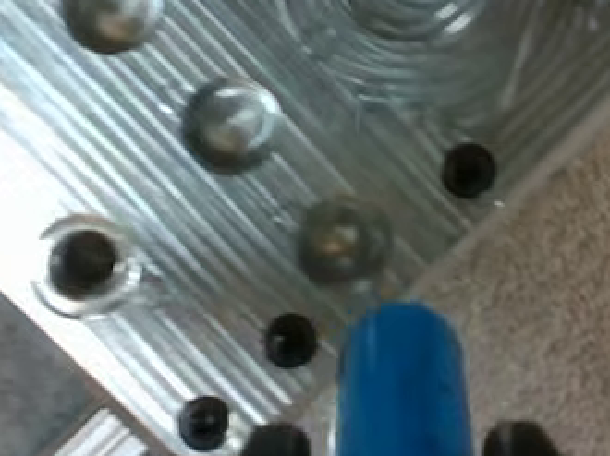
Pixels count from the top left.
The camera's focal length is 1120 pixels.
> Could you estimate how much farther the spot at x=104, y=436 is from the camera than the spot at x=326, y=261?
Around 0.037 m
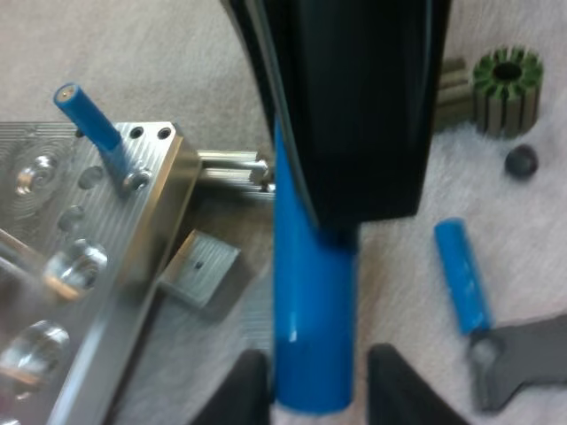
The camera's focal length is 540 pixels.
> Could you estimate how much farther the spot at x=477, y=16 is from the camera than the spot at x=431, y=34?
Around 0.316 m
